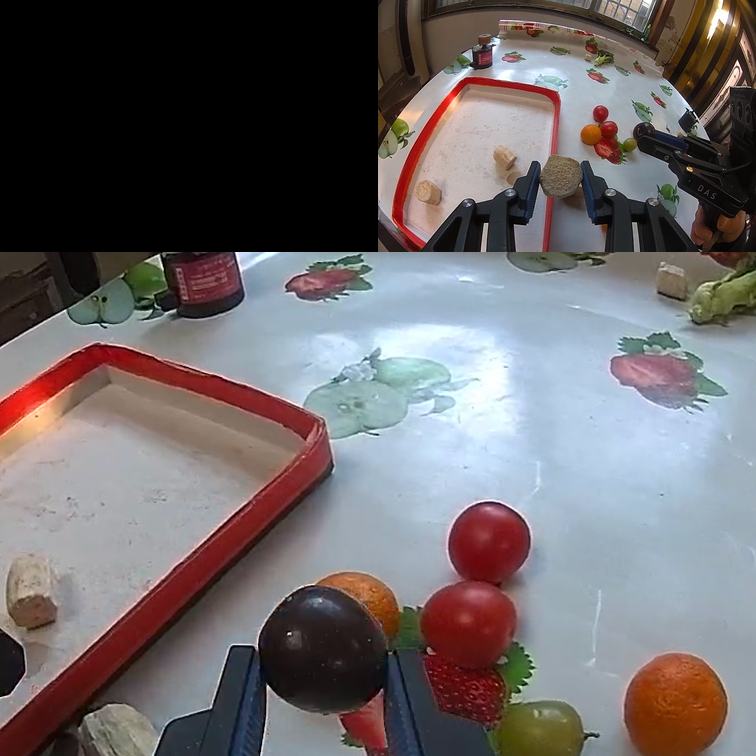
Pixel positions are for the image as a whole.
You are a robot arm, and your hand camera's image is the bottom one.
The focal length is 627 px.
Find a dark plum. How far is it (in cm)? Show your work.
Location: (324, 648)
Edges: (258, 650), (387, 650)
Span in the image = 387 - 258 = 129 px
Real span: about 2.4 cm
Distance from the camera = focal length * real span / span in the image = 627 * 2.4 / 129 = 11.7 cm
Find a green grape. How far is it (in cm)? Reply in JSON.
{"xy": [542, 736], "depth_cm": 17.6}
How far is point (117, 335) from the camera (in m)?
0.463
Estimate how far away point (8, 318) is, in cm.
142.7
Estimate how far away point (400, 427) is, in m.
0.328
